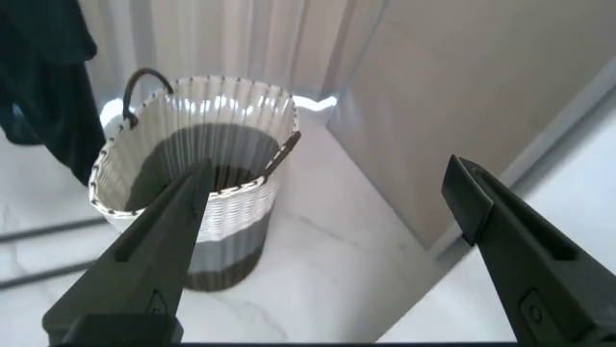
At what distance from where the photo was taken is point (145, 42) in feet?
3.52

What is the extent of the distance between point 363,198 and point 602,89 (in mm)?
751

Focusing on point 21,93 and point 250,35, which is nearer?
point 21,93

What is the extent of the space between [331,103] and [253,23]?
56.0 cm

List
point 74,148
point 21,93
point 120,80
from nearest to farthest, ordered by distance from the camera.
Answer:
1. point 21,93
2. point 74,148
3. point 120,80

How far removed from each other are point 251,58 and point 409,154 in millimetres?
734

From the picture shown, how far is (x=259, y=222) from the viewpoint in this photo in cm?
70.3

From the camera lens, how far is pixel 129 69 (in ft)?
3.63

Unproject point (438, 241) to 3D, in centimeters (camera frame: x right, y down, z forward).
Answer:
(44.5, 23.7, 105.4)

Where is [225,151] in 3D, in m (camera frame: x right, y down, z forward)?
(-0.249, -0.061, 0.944)

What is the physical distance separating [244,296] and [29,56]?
2.296 feet

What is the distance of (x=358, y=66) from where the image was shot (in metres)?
1.37

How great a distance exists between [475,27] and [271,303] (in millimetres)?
1010

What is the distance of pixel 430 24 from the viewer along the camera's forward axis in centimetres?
106.1

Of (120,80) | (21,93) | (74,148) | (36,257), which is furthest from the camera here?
(120,80)

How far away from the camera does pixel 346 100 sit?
1447mm

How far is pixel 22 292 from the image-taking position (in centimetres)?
74.2

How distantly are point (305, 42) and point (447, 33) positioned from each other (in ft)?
1.84

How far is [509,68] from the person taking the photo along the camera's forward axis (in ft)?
2.81

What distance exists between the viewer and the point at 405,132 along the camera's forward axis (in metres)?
1.16

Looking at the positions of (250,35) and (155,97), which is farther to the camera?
(250,35)

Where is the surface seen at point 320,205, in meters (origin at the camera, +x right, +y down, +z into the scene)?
(0.049, 0.125, 1.145)

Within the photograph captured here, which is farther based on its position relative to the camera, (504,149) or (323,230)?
(323,230)
